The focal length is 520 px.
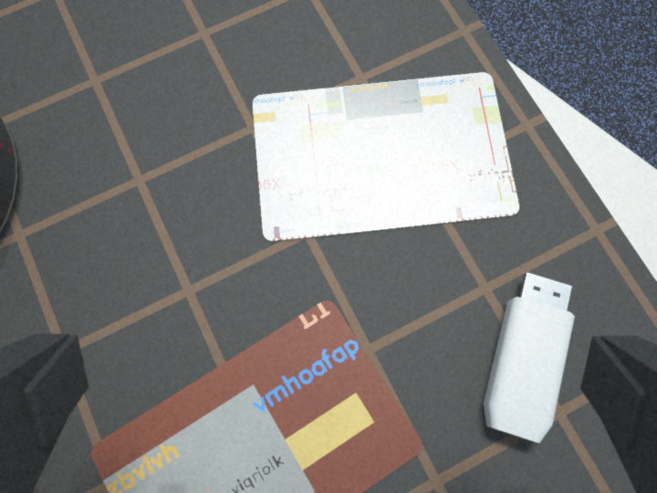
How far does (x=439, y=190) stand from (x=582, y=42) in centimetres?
98.1

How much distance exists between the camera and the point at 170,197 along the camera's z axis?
17.7 centimetres

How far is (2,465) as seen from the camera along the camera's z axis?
0.235ft

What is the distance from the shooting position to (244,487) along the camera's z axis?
15.4cm

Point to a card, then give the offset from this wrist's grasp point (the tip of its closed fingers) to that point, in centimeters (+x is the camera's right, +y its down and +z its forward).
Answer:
(269, 422), offset (-1.9, 3.3, 6.6)

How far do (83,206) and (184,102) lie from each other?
0.050 metres

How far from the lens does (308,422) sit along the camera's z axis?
15.8 centimetres

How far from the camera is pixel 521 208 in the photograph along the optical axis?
0.176 meters

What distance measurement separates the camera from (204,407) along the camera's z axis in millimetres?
160

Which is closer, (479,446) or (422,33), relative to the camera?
(479,446)

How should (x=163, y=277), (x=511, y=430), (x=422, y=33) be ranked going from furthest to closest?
1. (x=422, y=33)
2. (x=163, y=277)
3. (x=511, y=430)

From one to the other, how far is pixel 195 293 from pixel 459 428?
9.2 cm

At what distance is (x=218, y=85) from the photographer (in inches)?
7.40

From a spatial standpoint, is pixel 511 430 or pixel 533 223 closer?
pixel 511 430

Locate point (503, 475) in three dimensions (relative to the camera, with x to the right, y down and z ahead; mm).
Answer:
(52, 68, 155)

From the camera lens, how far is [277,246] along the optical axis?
0.173 meters

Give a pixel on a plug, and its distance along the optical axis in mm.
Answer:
(530, 359), 153 mm

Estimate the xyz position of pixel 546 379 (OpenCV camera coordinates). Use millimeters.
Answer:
(63, 39, 152)

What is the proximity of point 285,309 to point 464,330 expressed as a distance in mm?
58
